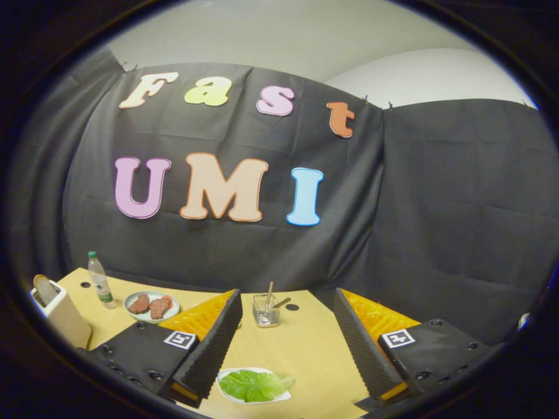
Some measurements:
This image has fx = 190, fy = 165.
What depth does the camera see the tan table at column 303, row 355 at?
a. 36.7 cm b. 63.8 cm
a. 36.7 cm
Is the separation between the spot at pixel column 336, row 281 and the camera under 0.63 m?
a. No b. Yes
a. No
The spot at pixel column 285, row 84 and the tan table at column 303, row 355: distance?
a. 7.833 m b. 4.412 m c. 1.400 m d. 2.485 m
c. 1.400 m
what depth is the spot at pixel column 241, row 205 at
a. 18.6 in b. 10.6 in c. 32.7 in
c. 32.7 in
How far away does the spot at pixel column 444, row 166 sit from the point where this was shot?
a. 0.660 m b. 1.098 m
a. 0.660 m
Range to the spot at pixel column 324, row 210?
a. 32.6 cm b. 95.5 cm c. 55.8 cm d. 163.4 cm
b. 95.5 cm
